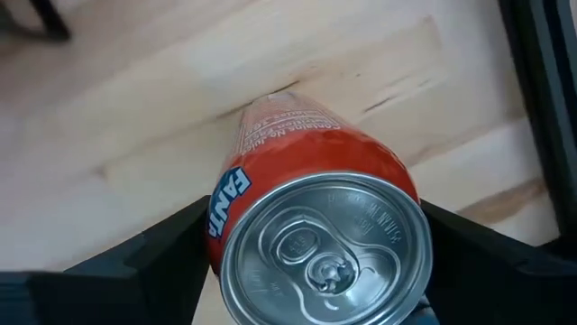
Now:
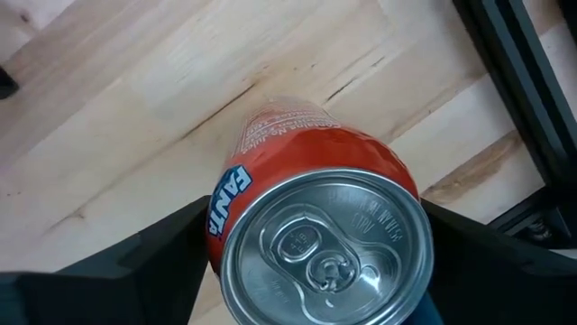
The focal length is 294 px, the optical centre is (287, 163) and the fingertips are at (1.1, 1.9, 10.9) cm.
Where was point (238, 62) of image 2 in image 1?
[289, 56]
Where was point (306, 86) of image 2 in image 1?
[348, 93]
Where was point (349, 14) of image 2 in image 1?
[406, 31]
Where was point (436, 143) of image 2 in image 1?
[460, 175]
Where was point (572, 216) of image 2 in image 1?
out of view
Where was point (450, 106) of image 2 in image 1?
[480, 143]
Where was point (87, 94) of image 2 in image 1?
[135, 56]
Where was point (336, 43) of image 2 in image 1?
[387, 57]
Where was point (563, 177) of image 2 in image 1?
out of view
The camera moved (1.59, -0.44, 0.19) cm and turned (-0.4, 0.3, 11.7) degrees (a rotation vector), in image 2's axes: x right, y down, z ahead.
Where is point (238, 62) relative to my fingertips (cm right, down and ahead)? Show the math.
Same point in image 1: (289, 56)
Lens distortion: small
Without the rotation = (289, 56) rotated by (0.4, -0.3, -11.7) degrees = (265, 56)
Disparity in x = 265 − 238 = 27 px
Pixels from centre = 265 − 287 = -22 px
Depth = (focal length × move right − pixels from centre × move ahead) ÷ disparity = (294 × 1.59 − (-22) × 0.19) ÷ 27 = (467.46 − (-4.18)) ÷ 27 = 471.64 ÷ 27 = 17.5 cm
Right of the camera = (x − centre x) × depth ÷ focal length = (238 − 287) × 17.5 ÷ 294 = -2.9 cm
Down from the camera = (y − centre y) × depth ÷ focal length = (62 − 163) × 17.5 ÷ 294 = -6.0 cm
Offset = (right, down, depth) − fingertips = (-2.9, -6.0, 17.5) − (1.1, 1.9, 10.9) = (-4.0, -7.9, 6.6) cm
Would closing now pinch that exact spot? no
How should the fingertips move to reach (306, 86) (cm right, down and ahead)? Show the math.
Same point in image 1: (348, 93)
Lens distortion: small
Without the rotation = (348, 93) rotated by (0.4, -0.3, -11.7) degrees = (331, 80)
Disparity in x = 331 − 306 = 25 px
Pixels from centre = 331 − 287 = 44 px
Depth = (focal length × move right − pixels from centre × move ahead) ÷ disparity = (294 × 1.59 − 44 × 0.19) ÷ 25 = (467.46 − 8.36) ÷ 25 = 459.1 ÷ 25 = 18.4 cm
Right of the camera = (x − centre x) × depth ÷ focal length = (306 − 287) × 18.4 ÷ 294 = 1.2 cm
Down from the camera = (y − centre y) × depth ÷ focal length = (86 − 163) × 18.4 ÷ 294 = -4.8 cm
Offset = (right, down, depth) − fingertips = (1.2, -4.8, 18.4) − (1.1, 1.9, 10.9) = (0.1, -6.7, 7.5) cm
Would closing now pinch that exact spot? no
